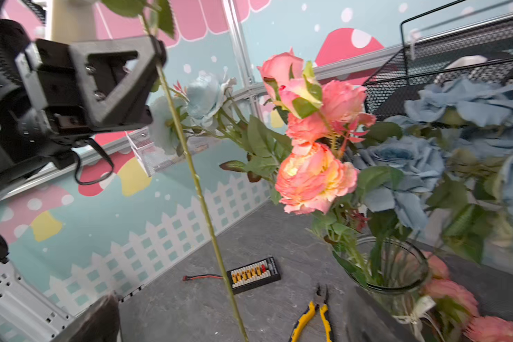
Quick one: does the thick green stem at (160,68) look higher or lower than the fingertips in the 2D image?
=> Higher.
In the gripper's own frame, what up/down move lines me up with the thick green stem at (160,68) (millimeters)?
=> Up 80 mm.
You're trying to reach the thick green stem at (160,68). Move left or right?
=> Left.
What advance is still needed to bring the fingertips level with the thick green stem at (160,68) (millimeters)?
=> Approximately 141 mm.
